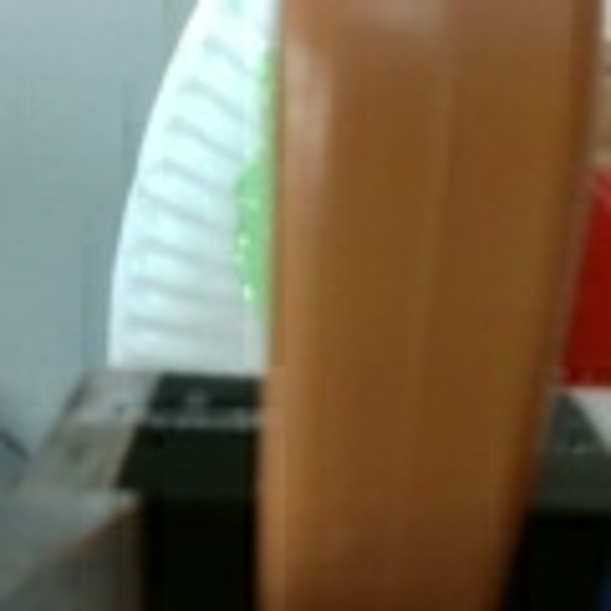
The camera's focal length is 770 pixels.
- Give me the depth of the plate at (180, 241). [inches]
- 6.7 inches.
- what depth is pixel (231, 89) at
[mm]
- 158 millimetres.
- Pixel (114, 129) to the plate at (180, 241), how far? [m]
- 0.061 metres.
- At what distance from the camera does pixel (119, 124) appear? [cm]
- 21.1 centimetres.
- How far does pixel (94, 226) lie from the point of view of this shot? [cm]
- 22.0 centimetres.
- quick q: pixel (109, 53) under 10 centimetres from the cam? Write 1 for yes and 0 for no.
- 0
